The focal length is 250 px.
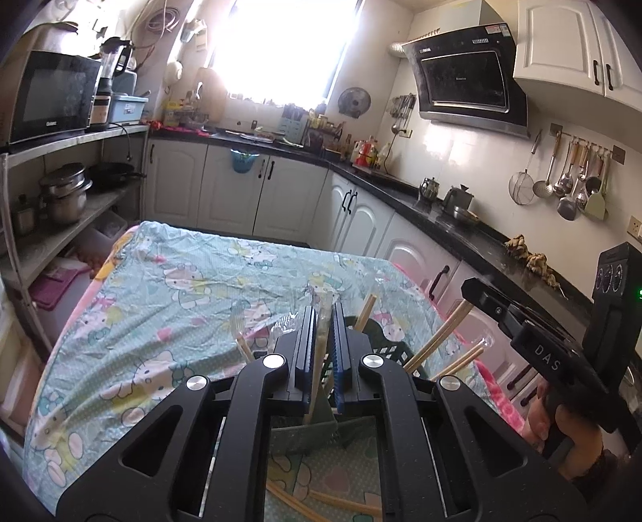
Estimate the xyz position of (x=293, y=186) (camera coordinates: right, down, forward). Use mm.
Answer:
(-184, -466, 1613)

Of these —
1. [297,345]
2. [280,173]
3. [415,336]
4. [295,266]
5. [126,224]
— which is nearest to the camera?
[297,345]

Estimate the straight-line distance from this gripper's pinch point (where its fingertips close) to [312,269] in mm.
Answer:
455

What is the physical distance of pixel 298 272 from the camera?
1.827ft

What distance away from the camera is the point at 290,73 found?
1.702 meters

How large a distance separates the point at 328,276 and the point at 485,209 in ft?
3.317

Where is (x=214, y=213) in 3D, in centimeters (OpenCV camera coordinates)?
(-71.6, -28.7, 154.1)

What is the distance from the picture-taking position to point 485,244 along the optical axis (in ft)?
2.447

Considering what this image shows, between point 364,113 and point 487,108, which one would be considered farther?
point 364,113

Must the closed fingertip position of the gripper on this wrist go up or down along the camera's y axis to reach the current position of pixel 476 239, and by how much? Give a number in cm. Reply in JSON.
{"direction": "up", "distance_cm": 9.4}

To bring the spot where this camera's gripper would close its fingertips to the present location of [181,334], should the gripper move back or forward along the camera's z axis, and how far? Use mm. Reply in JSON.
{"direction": "forward", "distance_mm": 176}

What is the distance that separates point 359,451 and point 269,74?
2332 millimetres

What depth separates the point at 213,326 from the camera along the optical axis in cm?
34.6

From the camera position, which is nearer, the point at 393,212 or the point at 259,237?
the point at 393,212

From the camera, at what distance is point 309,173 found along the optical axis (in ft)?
5.231

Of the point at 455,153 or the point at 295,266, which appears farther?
the point at 455,153

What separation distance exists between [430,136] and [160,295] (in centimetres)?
177.7

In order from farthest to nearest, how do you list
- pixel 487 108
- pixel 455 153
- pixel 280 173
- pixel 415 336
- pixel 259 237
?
1. pixel 259 237
2. pixel 280 173
3. pixel 455 153
4. pixel 487 108
5. pixel 415 336

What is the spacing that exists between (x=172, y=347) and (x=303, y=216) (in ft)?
5.008

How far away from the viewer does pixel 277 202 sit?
1.638 meters

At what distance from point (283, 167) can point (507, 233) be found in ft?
4.459

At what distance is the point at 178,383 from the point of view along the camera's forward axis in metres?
0.242

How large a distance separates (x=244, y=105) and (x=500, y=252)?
2015 millimetres

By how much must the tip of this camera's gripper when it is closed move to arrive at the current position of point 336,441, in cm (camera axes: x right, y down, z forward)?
(1.9, 18.3, 10.1)

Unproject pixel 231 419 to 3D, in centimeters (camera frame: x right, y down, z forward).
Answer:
(-2.3, 4.2, 5.0)

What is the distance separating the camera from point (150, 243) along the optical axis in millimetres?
458

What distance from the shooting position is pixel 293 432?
15.9 cm
